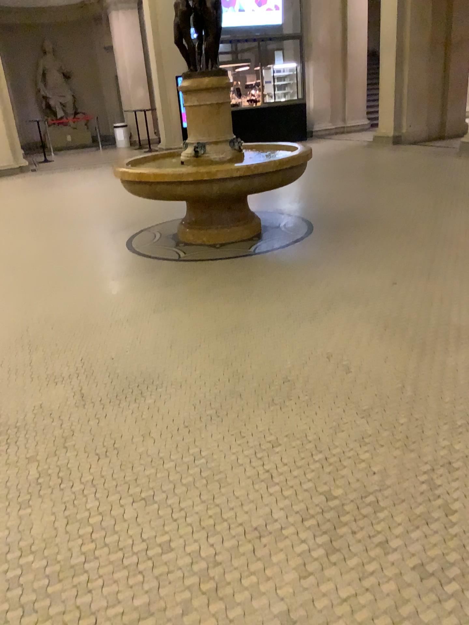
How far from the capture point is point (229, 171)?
4527 mm

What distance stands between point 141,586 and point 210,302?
2.25 meters

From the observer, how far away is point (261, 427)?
7.45ft

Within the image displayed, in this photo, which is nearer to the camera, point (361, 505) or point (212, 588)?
point (212, 588)

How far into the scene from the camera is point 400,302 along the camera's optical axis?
3363mm

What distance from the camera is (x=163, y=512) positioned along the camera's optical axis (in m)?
1.84

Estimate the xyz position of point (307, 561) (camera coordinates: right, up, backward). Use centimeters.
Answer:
(23, -79, -160)

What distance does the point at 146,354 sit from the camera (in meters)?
3.01

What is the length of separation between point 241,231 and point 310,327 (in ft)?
6.11

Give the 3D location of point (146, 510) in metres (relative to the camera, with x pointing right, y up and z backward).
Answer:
(-0.31, -0.73, -1.86)

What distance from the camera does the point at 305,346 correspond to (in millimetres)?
2920

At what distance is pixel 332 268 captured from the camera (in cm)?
409

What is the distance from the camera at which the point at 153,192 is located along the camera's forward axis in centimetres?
452

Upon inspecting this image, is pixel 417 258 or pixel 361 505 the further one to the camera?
pixel 417 258

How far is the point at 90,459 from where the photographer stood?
216cm

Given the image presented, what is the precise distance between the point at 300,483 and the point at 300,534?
24 cm

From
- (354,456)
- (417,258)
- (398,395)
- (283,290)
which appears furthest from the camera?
(417,258)

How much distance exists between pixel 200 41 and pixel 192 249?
1949mm

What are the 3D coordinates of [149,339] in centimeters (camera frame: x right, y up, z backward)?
(-52, -21, -319)

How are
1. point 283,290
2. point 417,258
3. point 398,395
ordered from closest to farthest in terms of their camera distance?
point 398,395
point 283,290
point 417,258

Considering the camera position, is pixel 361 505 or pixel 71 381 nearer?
pixel 361 505

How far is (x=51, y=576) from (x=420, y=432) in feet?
4.83

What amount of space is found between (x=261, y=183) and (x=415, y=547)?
3564 millimetres
